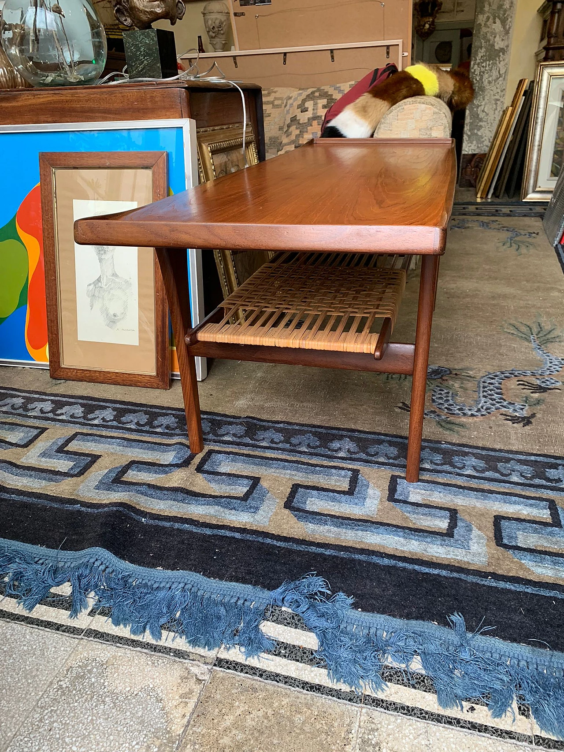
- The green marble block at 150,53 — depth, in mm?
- 1582 millimeters or so.
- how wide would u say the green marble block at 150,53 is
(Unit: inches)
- It's about 4.4 inches across.
